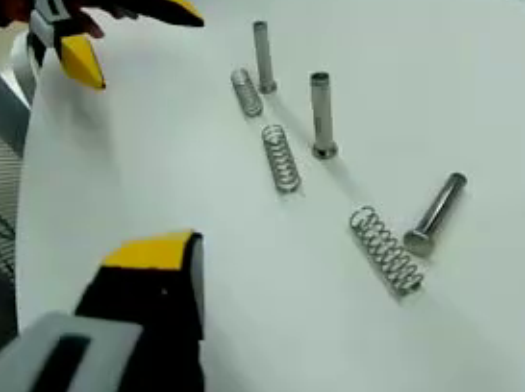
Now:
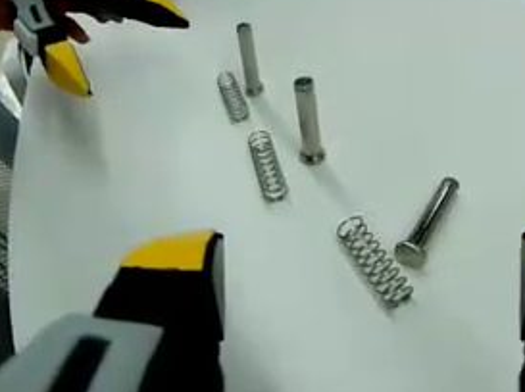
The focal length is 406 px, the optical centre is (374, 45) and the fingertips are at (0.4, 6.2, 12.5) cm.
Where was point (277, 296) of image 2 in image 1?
[288, 284]
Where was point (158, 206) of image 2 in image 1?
[168, 199]
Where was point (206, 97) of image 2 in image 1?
[220, 92]
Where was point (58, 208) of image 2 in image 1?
[67, 197]
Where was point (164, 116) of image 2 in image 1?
[178, 110]
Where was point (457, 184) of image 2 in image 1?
[465, 180]
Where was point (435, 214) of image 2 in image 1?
[442, 207]
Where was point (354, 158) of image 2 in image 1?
[365, 153]
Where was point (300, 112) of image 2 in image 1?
[315, 107]
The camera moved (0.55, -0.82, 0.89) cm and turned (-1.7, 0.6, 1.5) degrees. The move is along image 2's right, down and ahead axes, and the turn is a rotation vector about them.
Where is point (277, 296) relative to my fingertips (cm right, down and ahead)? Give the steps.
In image 1: (288, 284)
Lens distortion: too large to triangulate
Estimated depth: about 16.3 cm
Right of the camera: about -4.6 cm
Down from the camera: about 12.0 cm
Offset = (right, down, depth) - fingertips = (-4.6, 12.0, 16.3) - (0.4, 6.2, 12.5) = (-5.0, 5.8, 3.8) cm
Between the fingers? no
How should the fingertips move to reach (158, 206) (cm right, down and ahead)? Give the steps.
In image 1: (168, 199)
Lens distortion: too large to triangulate
Estimated depth: about 20.5 cm
Right of the camera: about -12.9 cm
Down from the camera: about 9.6 cm
Offset = (right, down, depth) - fingertips = (-12.9, 9.6, 20.5) - (0.4, 6.2, 12.5) = (-13.3, 3.4, 8.0) cm
Between the fingers? no
